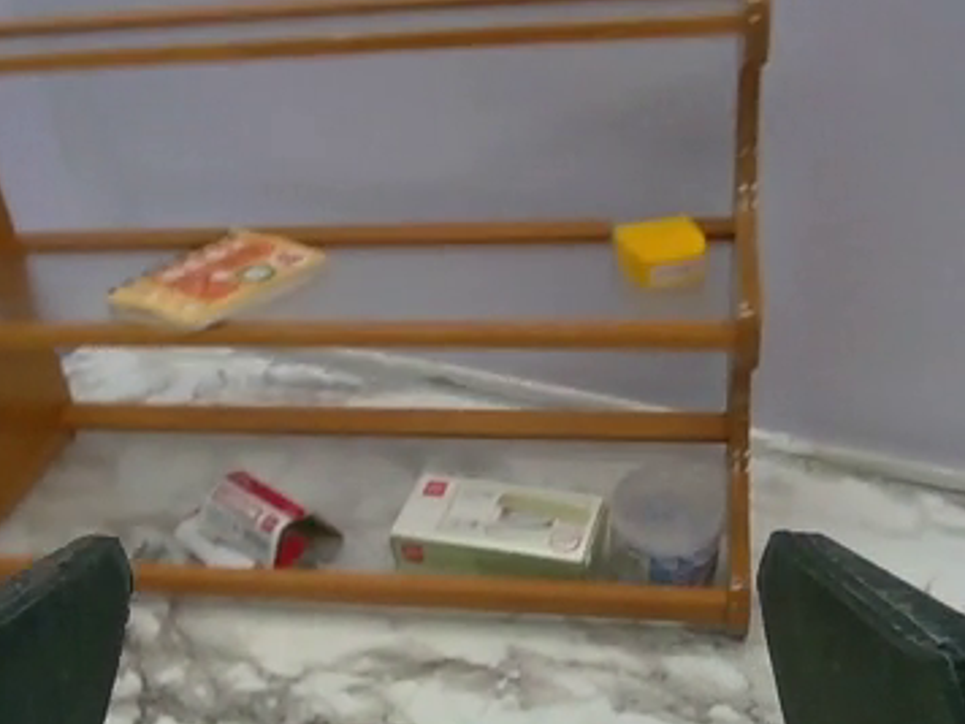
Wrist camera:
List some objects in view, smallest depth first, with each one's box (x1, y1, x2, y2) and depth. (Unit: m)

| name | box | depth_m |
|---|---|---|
| yellow box | [613, 217, 707, 290] | 0.549 |
| clear plastic container | [607, 461, 726, 586] | 0.562 |
| white green box | [390, 472, 604, 578] | 0.591 |

